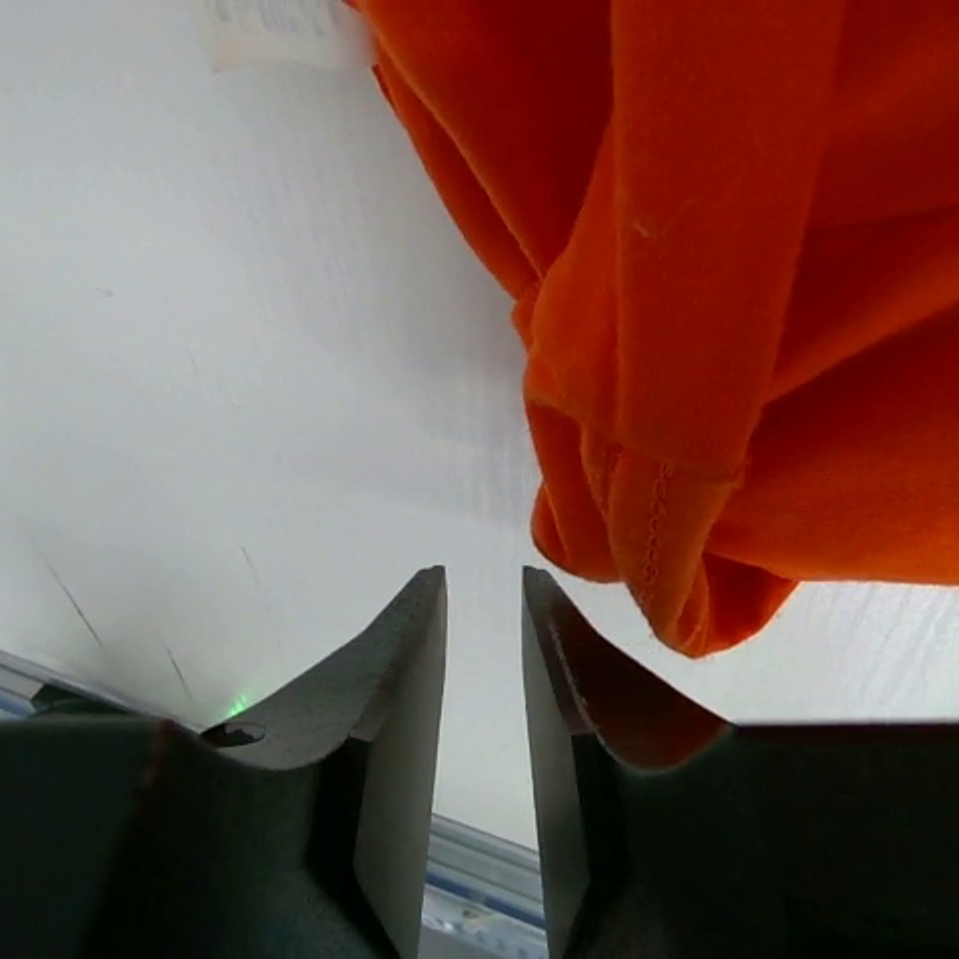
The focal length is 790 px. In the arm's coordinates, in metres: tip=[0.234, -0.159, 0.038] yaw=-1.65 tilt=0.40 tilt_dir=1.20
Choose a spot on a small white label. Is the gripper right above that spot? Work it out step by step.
Small white label: at (278, 30)
Going straight down, the gripper lands at: (534, 483)
Gap right in the image: about -0.040 m
Gap up in the image: about 0.085 m
Image right, in the arm's axes = (cos(yaw), sin(yaw)) = (cos(-1.65), sin(-1.65)) = (-0.079, -0.997)
Image up, in the arm's axes = (-sin(yaw), cos(yaw)) = (0.997, -0.079)
Move = gap right * image right + gap up * image up = -0.040 * (-0.079, -0.997) + 0.085 * (0.997, -0.079) = (0.088, 0.033) m
New position = tip + move = (0.234, -0.159) + (0.088, 0.033) = (0.322, -0.126) m
Length of the move = sqrt(0.088^2 + 0.033^2) = 0.094 m
Lined up (within 0.02 m)? 0.094 >= 0.02, so no
